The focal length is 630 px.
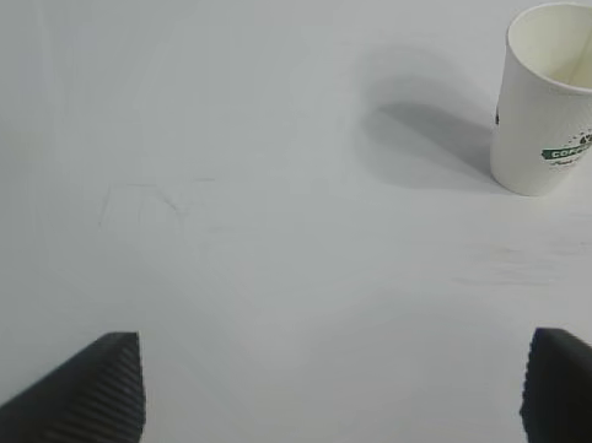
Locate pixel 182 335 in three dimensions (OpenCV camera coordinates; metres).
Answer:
(-0.067, 0.068, 0.382)

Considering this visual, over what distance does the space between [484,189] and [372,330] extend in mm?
144

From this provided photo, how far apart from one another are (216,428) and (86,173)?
21.4 cm

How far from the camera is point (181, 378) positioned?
0.365 m

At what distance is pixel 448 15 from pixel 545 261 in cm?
27.6

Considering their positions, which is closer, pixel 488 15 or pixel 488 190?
pixel 488 190

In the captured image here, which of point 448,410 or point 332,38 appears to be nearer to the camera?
point 448,410

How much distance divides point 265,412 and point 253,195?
0.158m

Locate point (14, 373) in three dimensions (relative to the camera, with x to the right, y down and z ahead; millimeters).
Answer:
(-158, 86, 372)

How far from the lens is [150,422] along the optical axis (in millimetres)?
350

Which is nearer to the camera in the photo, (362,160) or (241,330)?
(241,330)

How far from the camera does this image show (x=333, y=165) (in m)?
0.467

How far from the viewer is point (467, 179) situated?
0.456 meters

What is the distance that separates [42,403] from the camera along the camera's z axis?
3.67 inches

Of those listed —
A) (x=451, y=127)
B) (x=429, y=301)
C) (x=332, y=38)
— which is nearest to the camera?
(x=429, y=301)

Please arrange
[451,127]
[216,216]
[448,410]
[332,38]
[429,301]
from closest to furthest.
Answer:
[448,410] → [429,301] → [216,216] → [451,127] → [332,38]

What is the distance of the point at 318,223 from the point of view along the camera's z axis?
1.418 feet

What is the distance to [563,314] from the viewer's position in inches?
15.17

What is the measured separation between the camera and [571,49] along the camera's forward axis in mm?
408

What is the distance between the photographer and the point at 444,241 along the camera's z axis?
422mm

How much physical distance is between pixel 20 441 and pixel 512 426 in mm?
313

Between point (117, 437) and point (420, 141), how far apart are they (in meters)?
0.403

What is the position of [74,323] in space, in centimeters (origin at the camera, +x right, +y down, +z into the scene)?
(-13.2, 6.1, 39.0)
